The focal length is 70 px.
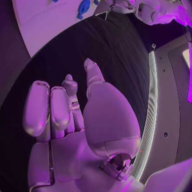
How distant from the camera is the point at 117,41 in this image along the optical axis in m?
1.030

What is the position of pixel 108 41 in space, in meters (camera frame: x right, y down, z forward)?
(0.207, -0.638, 0.883)

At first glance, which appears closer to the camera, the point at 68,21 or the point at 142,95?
the point at 68,21

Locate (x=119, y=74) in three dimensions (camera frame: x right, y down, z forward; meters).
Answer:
(0.336, -0.243, 0.926)

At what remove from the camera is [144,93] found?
1.365m

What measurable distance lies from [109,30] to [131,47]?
26.49 inches

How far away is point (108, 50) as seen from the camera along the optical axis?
2.796 ft

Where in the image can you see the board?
(42,5)

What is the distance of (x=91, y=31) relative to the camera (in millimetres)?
722

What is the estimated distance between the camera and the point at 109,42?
89.4cm

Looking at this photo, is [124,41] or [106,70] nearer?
[106,70]

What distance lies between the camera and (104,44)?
82.1cm

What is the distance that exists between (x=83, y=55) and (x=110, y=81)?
40.0 centimetres

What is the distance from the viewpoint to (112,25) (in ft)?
3.511

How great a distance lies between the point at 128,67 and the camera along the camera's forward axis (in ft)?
3.599

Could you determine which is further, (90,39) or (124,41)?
(124,41)

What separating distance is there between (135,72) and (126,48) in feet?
1.404

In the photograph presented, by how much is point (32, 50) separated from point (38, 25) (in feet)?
0.223
